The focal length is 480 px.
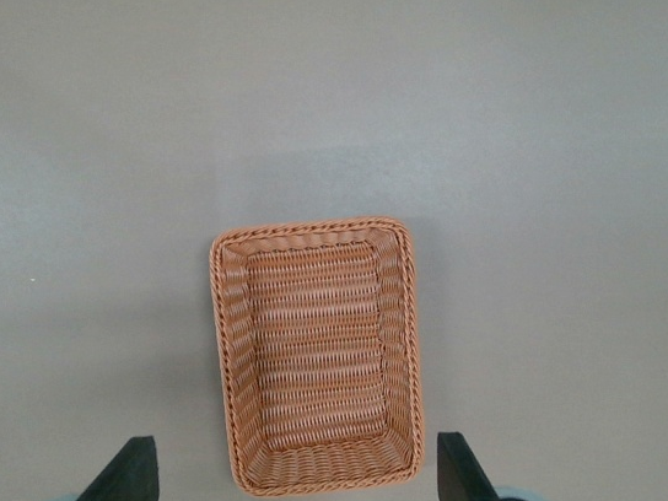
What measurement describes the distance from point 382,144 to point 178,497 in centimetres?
55.5

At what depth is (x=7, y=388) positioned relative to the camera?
0.620 metres

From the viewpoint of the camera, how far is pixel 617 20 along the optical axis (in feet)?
2.058

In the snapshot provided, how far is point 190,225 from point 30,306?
9.43 inches

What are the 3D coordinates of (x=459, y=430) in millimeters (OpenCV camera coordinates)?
(175, 251, 652)

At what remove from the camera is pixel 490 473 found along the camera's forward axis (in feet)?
2.155

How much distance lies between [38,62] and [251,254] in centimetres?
36.0

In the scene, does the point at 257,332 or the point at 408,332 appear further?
the point at 257,332

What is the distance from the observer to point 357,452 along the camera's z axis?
62.8 cm

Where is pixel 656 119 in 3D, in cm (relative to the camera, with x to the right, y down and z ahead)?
(42.8, -17.3, 63.7)

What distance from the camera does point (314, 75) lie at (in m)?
0.615

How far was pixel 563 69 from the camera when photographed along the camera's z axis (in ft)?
2.060

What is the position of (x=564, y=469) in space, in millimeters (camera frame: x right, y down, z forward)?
(328, 312, 661)

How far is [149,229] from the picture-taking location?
2.027ft

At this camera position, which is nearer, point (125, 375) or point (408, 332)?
point (408, 332)

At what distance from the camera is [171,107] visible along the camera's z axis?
0.609m

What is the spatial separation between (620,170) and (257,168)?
0.483 meters

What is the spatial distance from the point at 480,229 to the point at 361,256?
16.3 centimetres

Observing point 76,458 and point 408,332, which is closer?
point 408,332

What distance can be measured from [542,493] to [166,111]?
2.409ft

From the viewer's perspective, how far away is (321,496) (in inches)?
25.46
